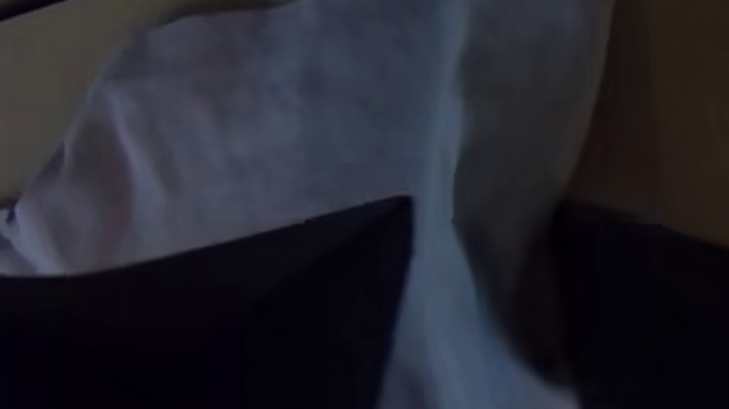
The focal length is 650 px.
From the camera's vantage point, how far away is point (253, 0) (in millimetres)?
181

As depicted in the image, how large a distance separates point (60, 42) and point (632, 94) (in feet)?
0.652

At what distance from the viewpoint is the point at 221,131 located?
0.598 feet

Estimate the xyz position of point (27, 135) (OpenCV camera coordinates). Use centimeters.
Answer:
(-13.2, -1.9, 22.5)

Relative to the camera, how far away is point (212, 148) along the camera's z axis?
0.603ft

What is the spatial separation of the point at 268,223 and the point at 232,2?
2.63 inches

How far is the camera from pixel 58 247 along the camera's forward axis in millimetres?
190

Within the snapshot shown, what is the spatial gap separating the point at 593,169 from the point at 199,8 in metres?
0.127

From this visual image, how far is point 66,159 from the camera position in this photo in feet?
0.622

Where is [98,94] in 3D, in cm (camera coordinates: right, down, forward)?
(-8.9, -3.2, 19.8)

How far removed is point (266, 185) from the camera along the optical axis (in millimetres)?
176

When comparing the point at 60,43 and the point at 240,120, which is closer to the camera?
the point at 240,120

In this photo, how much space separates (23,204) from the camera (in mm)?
198

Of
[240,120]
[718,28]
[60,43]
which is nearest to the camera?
[718,28]

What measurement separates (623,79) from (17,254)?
0.658 feet

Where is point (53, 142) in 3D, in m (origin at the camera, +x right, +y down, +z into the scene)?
(-0.115, -0.016, 0.217)

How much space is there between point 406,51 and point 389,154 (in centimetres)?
2.6

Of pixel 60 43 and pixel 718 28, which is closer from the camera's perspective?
pixel 718 28

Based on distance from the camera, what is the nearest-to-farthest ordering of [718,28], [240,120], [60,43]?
[718,28]
[240,120]
[60,43]

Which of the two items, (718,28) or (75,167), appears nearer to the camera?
(718,28)

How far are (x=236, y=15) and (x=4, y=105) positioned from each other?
124mm

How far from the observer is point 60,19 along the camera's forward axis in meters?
0.221

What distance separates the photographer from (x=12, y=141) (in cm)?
22.9
